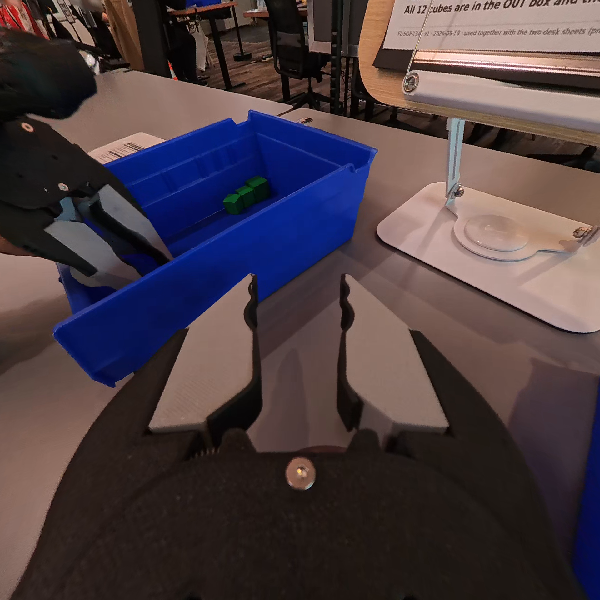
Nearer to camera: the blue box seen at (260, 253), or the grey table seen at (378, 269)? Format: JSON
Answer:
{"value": "blue box"}
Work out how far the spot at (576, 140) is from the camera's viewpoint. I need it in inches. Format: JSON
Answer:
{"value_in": 6}
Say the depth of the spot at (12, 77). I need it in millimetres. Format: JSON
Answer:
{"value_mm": 119}
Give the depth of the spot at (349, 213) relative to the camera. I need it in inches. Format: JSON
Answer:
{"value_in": 11}
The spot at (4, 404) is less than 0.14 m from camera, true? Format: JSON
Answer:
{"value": false}
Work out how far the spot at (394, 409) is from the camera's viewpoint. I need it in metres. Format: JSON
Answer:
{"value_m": 0.07}
